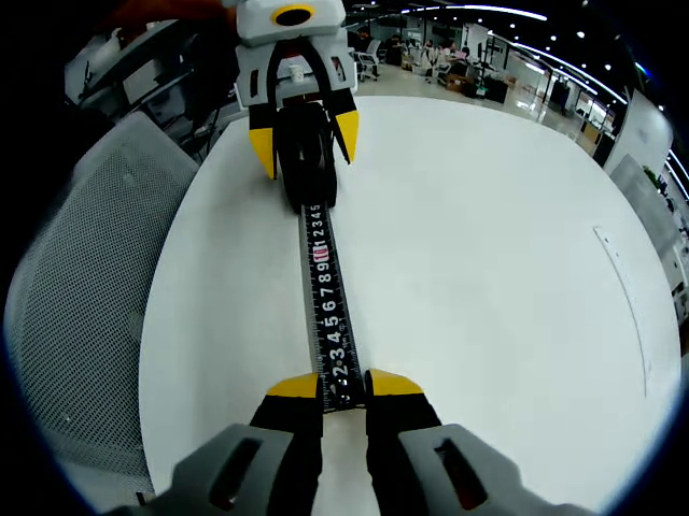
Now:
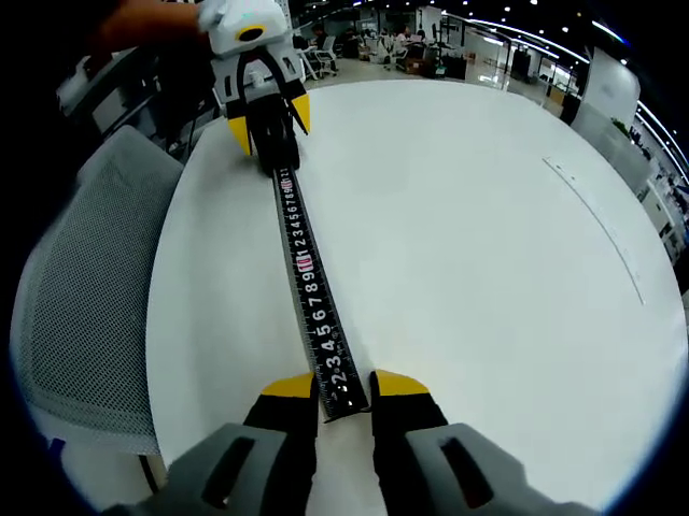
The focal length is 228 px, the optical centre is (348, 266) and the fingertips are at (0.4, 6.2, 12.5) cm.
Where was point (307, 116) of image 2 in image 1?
[353, 141]
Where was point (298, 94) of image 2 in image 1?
[346, 109]
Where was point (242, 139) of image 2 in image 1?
[265, 156]
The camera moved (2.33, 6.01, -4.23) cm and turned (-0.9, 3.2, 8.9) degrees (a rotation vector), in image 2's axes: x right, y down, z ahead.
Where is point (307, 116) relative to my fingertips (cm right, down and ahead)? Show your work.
Match in image 1: (353, 141)
Lens distortion: too large to triangulate
Estimated depth ≈ 21.2 cm
Right of the camera ≈ -4.7 cm
Down from the camera ≈ -16.8 cm
From the fingertips = (right, down, depth) − fingertips = (-4.7, -16.8, 21.2) − (0.4, 6.2, 12.5) = (-5.1, -23.0, 8.7) cm
Would the fingertips close on that exact spot? no
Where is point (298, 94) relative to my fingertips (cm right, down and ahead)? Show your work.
Match in image 1: (346, 109)
Lens distortion: too large to triangulate
Estimated depth ≈ 19.5 cm
Right of the camera ≈ -5.6 cm
Down from the camera ≈ -19.2 cm
From the fingertips = (right, down, depth) − fingertips = (-5.6, -19.2, 19.5) − (0.4, 6.2, 12.5) = (-6.0, -25.4, 7.0) cm
Would the fingertips close on that exact spot? no
